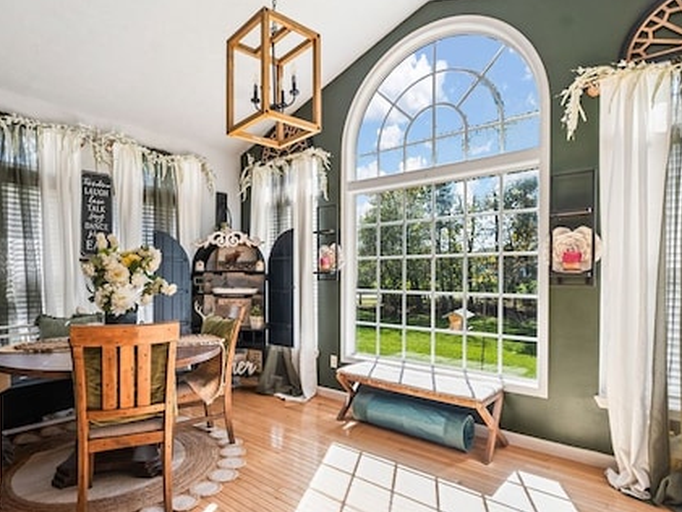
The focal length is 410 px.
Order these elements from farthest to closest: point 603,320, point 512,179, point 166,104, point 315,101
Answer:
point 166,104
point 512,179
point 603,320
point 315,101

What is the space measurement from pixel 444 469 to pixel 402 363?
44.6 inches

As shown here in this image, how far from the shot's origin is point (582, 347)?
9.39 feet

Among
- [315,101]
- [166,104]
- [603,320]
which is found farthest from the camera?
[166,104]

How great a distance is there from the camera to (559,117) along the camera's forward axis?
9.92 feet

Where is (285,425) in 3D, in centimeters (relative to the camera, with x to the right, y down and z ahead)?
(-47, 141, 329)

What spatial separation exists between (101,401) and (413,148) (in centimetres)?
311

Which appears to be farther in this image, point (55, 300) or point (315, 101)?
point (55, 300)

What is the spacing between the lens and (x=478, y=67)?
350 centimetres

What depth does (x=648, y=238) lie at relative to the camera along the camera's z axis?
102 inches

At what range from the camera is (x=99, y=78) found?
3.40m

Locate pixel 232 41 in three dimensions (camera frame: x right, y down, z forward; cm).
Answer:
(-56, -107, 213)

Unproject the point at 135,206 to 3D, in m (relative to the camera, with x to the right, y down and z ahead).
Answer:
(-2.05, -0.48, 3.95)

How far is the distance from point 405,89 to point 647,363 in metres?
2.77

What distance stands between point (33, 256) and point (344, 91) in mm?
3216

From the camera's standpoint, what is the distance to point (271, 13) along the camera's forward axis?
197 centimetres

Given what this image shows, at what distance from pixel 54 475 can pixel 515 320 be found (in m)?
3.28

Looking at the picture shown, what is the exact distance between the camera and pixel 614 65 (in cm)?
287

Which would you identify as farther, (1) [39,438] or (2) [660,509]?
(1) [39,438]

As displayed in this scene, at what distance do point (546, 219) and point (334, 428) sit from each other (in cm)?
220

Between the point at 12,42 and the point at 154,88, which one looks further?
the point at 154,88

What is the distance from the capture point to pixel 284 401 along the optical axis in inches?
155

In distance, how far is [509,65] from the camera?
3349 mm
